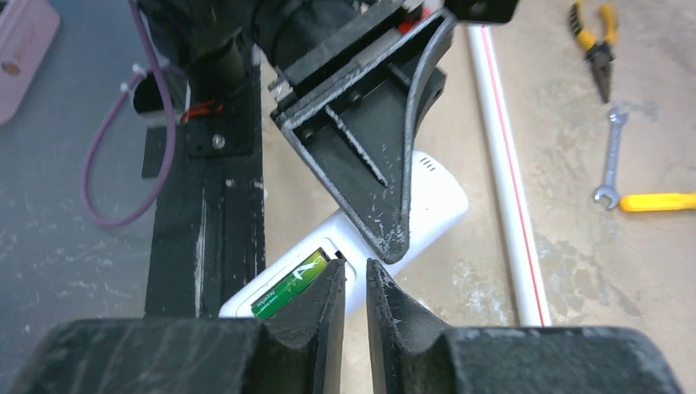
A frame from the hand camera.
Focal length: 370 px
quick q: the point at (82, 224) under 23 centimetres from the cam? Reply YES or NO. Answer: NO
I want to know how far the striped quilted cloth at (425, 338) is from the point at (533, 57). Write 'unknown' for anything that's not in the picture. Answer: unknown
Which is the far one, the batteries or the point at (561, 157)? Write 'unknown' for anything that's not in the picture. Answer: The point at (561, 157)
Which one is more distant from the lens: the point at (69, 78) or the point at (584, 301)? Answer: The point at (69, 78)
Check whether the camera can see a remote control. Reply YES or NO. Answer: YES
